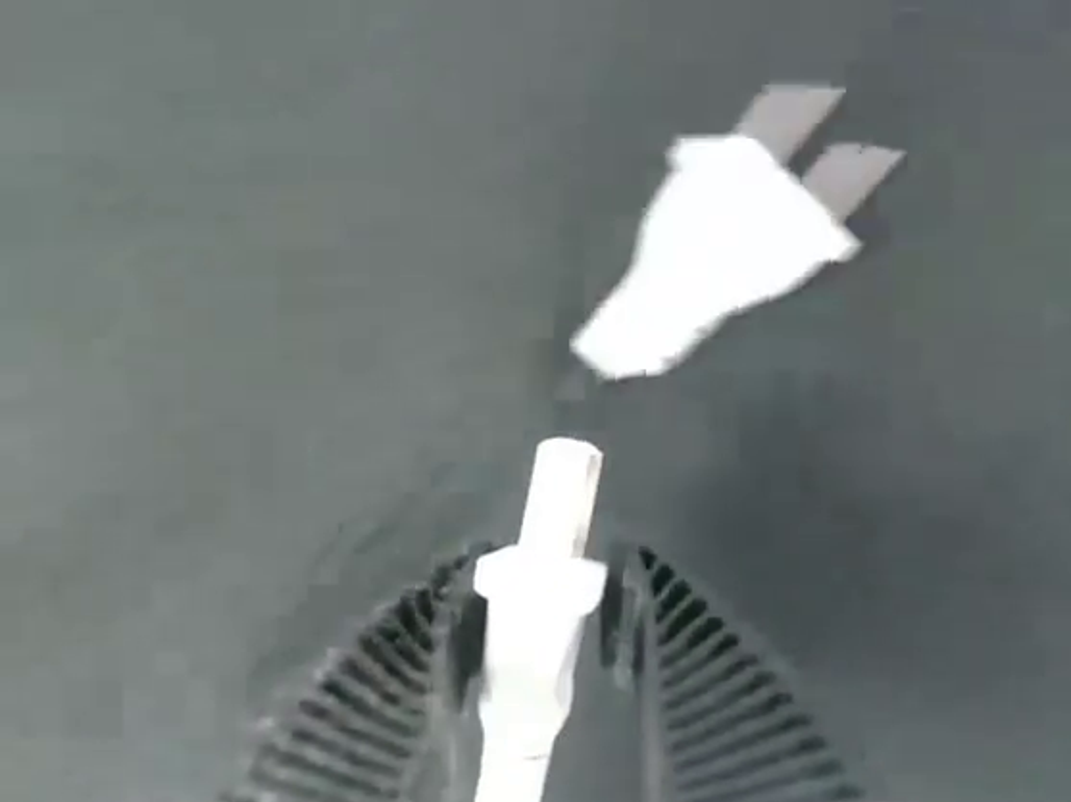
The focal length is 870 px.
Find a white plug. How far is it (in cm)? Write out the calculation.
Pixel: (737, 231)
Opposite edges: (673, 148), (767, 300)
Size in the image = √((767 - 673)² + (300 - 148)²) = 179 px
Actual size ≈ 2.9 cm
Distance = focal length × actual size / size in the image = 870 × 2.9 / 179 = 14.1 cm
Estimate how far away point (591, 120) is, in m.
0.14
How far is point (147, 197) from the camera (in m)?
0.14
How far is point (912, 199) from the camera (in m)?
0.14
